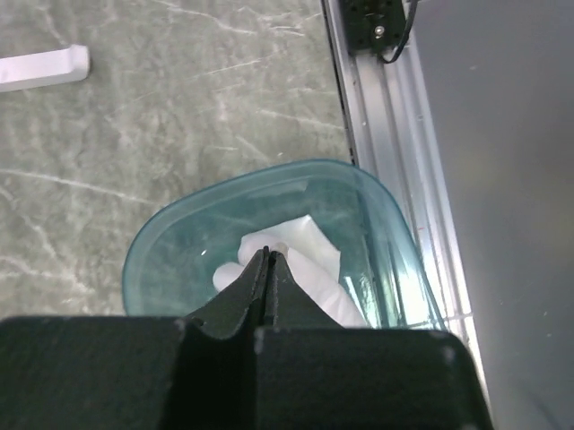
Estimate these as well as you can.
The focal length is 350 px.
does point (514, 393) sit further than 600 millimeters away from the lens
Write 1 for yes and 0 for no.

0

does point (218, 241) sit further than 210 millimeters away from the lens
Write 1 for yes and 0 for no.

1

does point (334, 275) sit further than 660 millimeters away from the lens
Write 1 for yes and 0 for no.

0

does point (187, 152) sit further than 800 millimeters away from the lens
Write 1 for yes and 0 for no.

0

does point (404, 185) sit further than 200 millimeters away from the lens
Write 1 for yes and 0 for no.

1

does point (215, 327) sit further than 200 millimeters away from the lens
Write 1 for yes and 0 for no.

0

